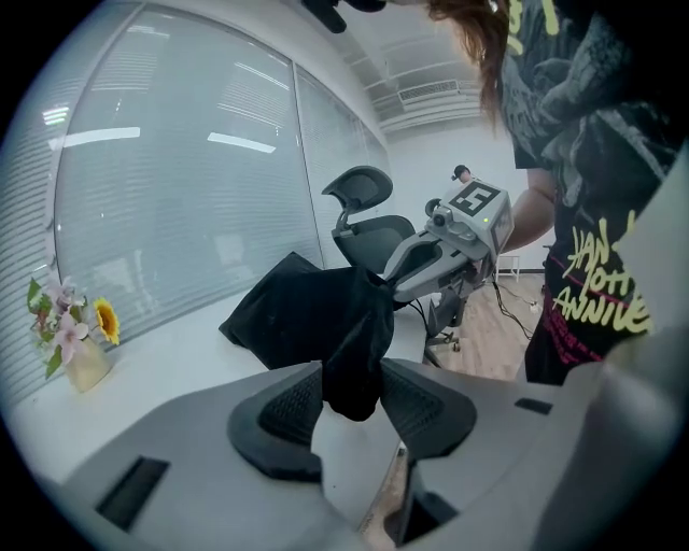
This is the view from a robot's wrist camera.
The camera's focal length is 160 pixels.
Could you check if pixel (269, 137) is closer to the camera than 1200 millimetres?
Yep.

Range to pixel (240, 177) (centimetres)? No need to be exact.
I'd estimate 53 centimetres.

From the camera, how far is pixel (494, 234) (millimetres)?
Roughly 144 millimetres.

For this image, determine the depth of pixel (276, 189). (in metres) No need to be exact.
Approximately 0.68 metres.

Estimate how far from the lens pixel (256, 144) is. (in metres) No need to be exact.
0.56 metres or so.

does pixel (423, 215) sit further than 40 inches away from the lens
Yep.

